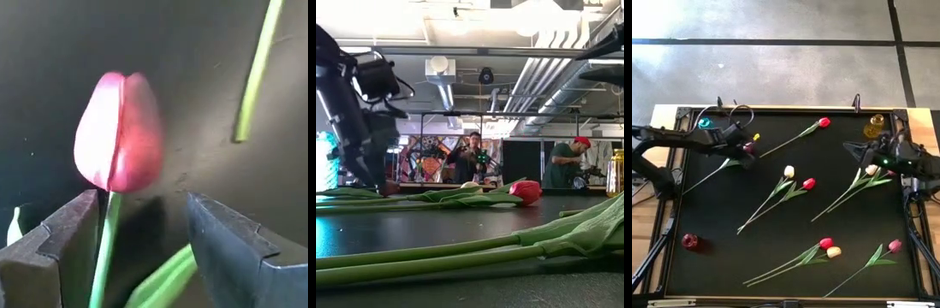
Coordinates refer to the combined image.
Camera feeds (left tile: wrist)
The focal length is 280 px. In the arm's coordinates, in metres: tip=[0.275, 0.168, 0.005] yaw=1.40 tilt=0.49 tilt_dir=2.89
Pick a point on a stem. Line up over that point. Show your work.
Stem: at (103, 239)
Spot straight below the gripper: (142, 204)
Offset right in the picture ≈ -0.017 m
Offset up in the picture ≈ -0.014 m
Picture right, in the arm's axes = (cos(yaw), sin(yaw)) = (cos(1.40), sin(1.40)) = (0.170, 0.985)
Picture up, in the arm's axes = (-sin(yaw), cos(yaw)) = (-0.985, 0.170)
Move = offset right · picture right + offset up · picture up = -0.017 · (0.170, 0.985) + (-0.014) · (-0.985, 0.170) = (0.011, -0.019) m
Target = tip + move = (0.275, 0.168) + (0.011, -0.019) = (0.286, 0.149) m
Length of the move = √(0.011² + (-0.019)²) = 0.022 m
Already lined up (within 0.02 m)? 0.022 ≥ 0.02, so no
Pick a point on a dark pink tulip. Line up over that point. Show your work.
Dark pink tulip: at (118, 133)
Spot straight below the gripper: (142, 204)
Offset right in the picture ≈ -0.011 m
Offset up in the picture ≈ 0.024 m
Picture right, in the arm's axes = (cos(yaw), sin(yaw)) = (cos(1.40), sin(1.40)) = (0.170, 0.985)
Picture up, in the arm's axes = (-sin(yaw), cos(yaw)) = (-0.985, 0.170)
Move = offset right · picture right + offset up · picture up = -0.011 · (0.170, 0.985) + 0.024 · (-0.985, 0.170) = (-0.026, -0.007) m
Target = tip + move = (0.275, 0.168) + (-0.026, -0.007) = (0.249, 0.161) m
Length of the move = √((-0.026)² + (-0.007)²) = 0.027 m
Already lined up (within 0.02 m)? 0.027 ≥ 0.02, so no
